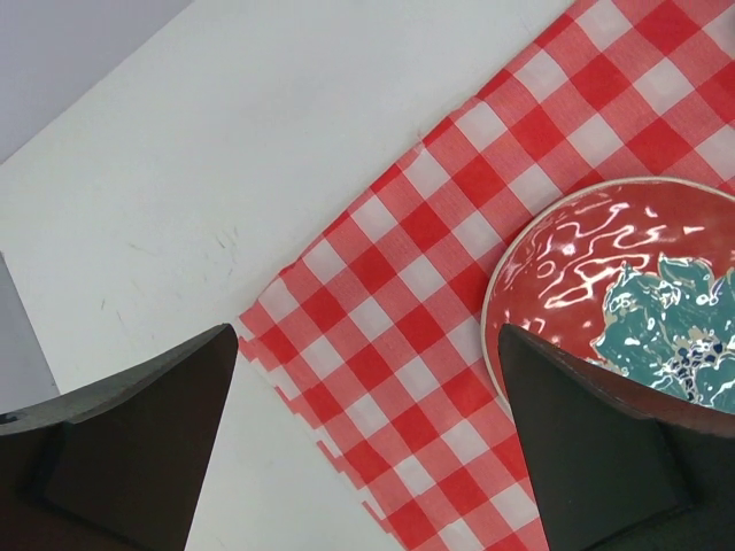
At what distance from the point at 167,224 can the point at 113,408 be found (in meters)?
0.414

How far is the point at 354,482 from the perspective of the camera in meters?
0.398

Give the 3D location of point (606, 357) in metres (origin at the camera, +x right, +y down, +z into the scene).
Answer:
(0.178, 0.056, 0.336)

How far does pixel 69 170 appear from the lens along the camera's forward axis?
1.606 feet

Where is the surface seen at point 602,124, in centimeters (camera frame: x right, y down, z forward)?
(17.5, -11.9, 33.6)

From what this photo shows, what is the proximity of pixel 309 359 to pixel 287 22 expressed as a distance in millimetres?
310

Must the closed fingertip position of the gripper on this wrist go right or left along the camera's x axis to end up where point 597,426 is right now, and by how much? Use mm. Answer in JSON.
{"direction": "right", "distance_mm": 45}

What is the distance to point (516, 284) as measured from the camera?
0.342m

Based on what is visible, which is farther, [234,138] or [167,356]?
[234,138]

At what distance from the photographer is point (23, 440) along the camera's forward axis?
6.0 centimetres

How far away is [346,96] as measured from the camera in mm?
398

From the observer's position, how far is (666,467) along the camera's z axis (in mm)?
65

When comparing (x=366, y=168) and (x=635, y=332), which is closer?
(x=635, y=332)

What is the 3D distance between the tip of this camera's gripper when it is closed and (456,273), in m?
0.233

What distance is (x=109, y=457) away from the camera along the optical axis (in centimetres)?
7.9

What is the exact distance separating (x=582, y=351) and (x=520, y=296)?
0.063m

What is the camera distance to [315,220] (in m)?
0.408

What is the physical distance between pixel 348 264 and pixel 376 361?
0.087 meters

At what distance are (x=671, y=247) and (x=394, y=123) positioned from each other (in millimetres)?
234

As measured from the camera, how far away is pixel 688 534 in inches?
2.56

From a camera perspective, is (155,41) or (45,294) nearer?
(155,41)

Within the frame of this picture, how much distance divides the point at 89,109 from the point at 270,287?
29.3cm

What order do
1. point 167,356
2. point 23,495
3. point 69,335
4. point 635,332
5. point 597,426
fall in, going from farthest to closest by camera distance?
point 69,335 > point 635,332 > point 167,356 > point 597,426 > point 23,495

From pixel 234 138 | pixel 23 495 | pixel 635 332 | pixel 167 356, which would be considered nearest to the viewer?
pixel 23 495

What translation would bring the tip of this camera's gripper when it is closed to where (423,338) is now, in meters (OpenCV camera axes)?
(0.047, 0.030, 0.231)

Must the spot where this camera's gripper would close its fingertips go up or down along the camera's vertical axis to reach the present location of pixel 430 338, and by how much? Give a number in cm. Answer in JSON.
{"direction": "down", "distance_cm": 2.9}

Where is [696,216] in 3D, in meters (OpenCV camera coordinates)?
(0.228, -0.046, 0.311)
